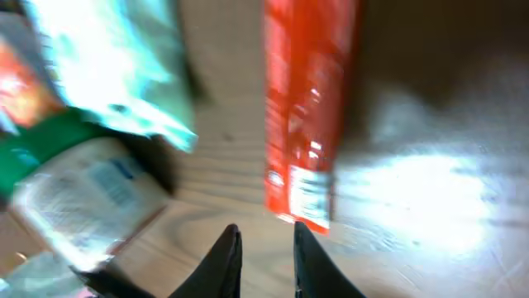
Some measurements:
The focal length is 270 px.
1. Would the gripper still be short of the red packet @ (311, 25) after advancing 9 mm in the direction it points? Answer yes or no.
yes
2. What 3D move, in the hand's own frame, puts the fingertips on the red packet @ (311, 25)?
right: 15 mm / up: 71 mm / forward: 20 mm
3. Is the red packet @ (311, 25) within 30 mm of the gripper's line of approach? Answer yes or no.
no
